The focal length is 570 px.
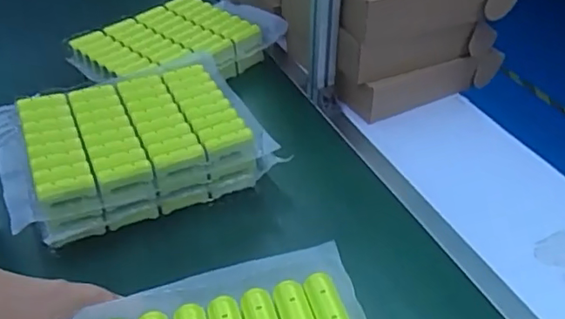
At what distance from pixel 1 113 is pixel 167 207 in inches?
13.21

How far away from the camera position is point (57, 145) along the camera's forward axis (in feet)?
2.82

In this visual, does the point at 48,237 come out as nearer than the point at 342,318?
No

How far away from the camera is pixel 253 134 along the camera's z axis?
88.4 centimetres

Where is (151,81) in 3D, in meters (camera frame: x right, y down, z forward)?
(-0.232, -0.137, 1.018)

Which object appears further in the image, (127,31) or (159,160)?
(127,31)

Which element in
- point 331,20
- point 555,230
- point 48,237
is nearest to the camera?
point 48,237

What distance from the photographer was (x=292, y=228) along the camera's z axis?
0.91m

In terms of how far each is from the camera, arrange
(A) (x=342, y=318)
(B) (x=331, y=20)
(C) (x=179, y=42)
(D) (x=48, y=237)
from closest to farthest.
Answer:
(A) (x=342, y=318), (D) (x=48, y=237), (B) (x=331, y=20), (C) (x=179, y=42)

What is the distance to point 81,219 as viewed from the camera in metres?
0.82

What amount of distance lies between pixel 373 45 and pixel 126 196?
50.7cm

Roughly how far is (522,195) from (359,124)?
313mm

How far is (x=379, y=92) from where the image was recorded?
3.487 feet

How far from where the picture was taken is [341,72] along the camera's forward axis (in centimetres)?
107.3

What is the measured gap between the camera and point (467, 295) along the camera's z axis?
0.80 m

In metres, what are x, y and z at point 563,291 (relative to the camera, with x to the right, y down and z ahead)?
(0.392, 0.184, 0.796)

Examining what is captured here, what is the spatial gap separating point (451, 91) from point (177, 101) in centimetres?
54.8

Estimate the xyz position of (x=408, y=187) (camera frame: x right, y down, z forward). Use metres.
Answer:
(0.209, 0.047, 0.952)

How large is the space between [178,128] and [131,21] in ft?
1.58

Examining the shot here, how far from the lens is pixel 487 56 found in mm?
1149

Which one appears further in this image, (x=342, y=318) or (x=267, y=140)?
(x=267, y=140)

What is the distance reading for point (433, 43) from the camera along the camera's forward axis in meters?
1.07

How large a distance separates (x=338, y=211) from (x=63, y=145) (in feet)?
1.42
